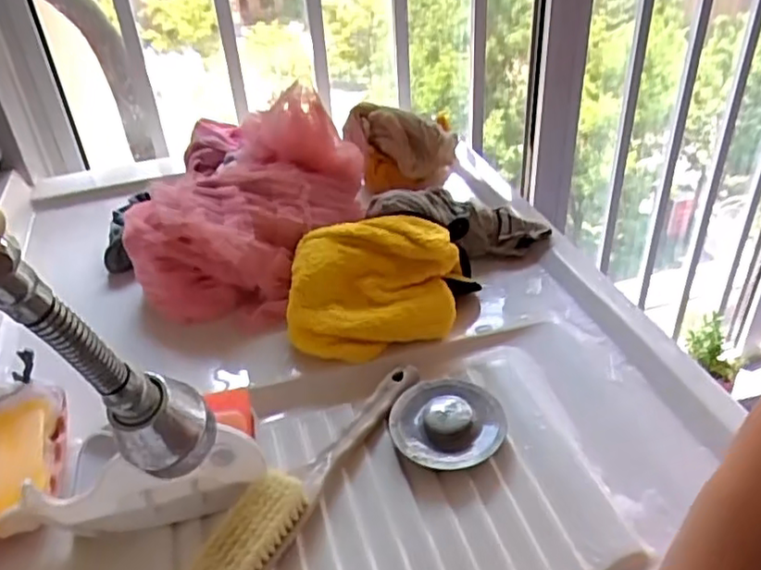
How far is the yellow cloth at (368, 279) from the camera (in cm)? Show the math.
Endpoints: (291, 283), (474, 283)
Physical size ≈ 15.5 cm
Size in pixels = 474 - 291 = 183 px
Focal length ≈ 660 px
Distance = focal length * physical size / size in pixels = 660 * 15.5 / 183 = 55.9 cm
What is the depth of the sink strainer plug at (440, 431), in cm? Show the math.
Endpoints: (387, 424), (507, 424)
Physical size ≈ 8.8 cm
Size in pixels = 507 - 387 = 120 px
Distance = focal length * physical size / size in pixels = 660 * 8.8 / 120 = 48.4 cm
